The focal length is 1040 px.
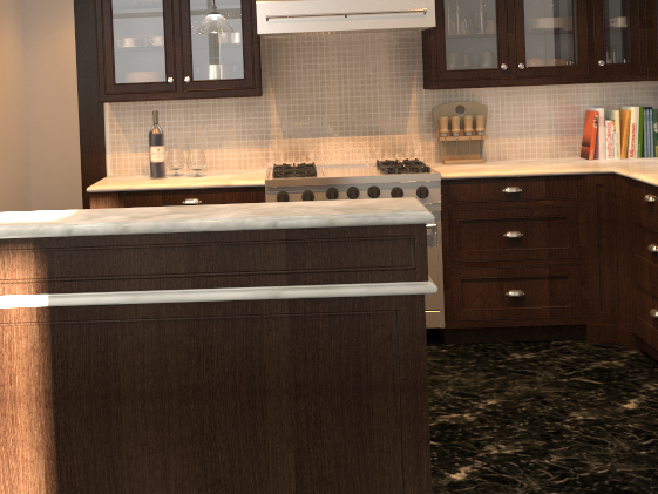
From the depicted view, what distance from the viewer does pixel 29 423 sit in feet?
9.21

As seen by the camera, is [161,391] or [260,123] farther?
[260,123]

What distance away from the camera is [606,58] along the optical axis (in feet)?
18.7

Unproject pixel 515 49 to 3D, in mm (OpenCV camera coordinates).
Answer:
(1022, -1078, 5660)

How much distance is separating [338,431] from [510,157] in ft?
11.6

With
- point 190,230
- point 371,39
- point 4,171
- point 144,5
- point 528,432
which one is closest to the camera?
point 190,230

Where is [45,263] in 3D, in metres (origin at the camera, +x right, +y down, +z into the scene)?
(-0.75, 0.04, 2.74)

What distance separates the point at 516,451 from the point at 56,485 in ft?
6.36

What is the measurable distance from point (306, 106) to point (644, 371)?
228cm

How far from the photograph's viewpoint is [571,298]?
18.3 ft

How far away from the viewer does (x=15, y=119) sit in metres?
8.97

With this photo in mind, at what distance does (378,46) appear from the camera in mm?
5921

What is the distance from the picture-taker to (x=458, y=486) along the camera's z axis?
382 centimetres

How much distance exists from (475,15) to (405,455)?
337 cm

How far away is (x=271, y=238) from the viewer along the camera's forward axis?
274cm

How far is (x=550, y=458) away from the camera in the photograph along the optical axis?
4064 millimetres

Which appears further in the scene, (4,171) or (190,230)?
(4,171)

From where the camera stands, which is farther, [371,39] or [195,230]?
[371,39]

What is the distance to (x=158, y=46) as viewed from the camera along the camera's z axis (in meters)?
5.59

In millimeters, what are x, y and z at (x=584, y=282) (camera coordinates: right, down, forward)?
(1323, 169, 5577)

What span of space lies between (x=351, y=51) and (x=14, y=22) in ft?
14.1

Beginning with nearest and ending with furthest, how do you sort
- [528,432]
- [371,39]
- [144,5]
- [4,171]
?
[528,432], [144,5], [371,39], [4,171]

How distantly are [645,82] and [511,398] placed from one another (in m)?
2.28
